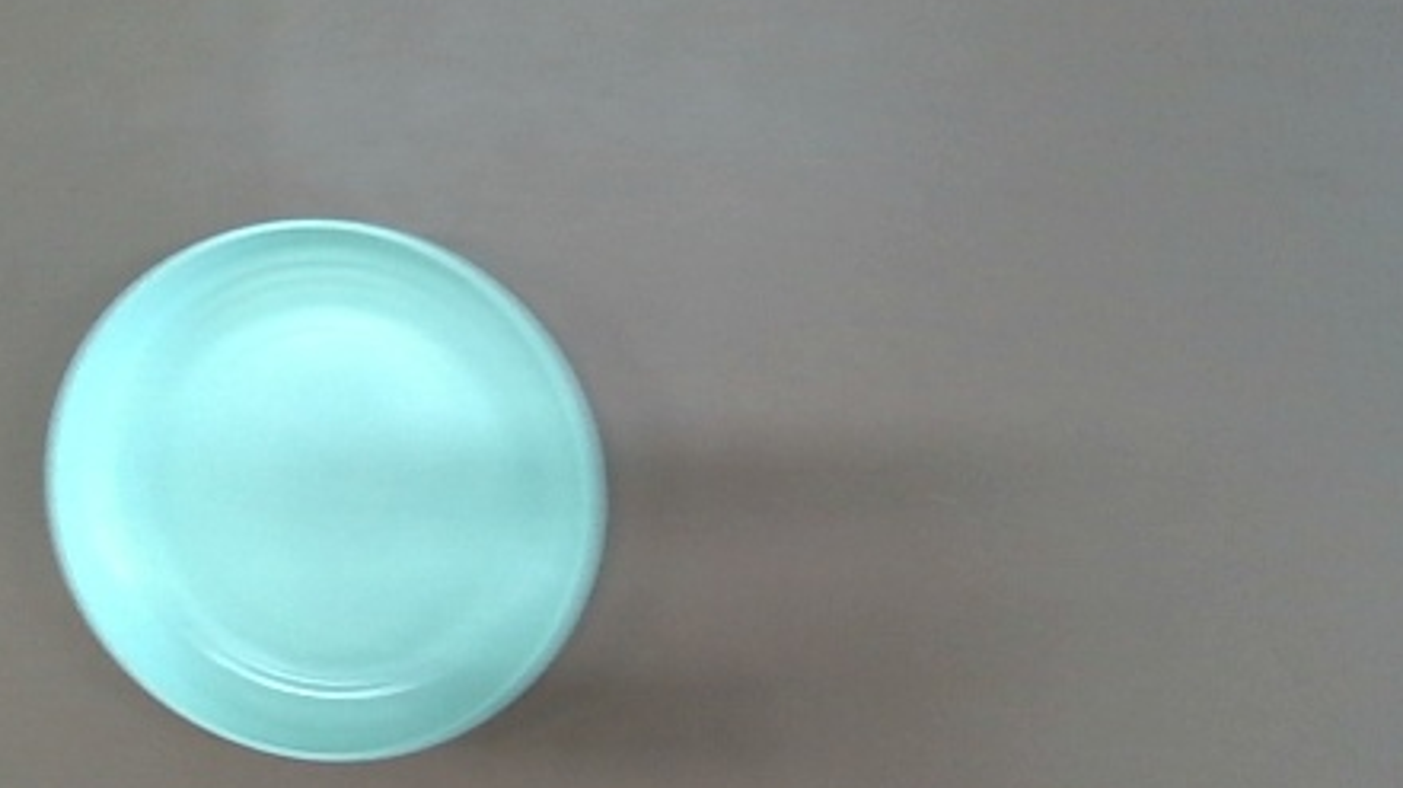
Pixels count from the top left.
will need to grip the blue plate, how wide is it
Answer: The breadth of the blue plate is about 7.9 in.
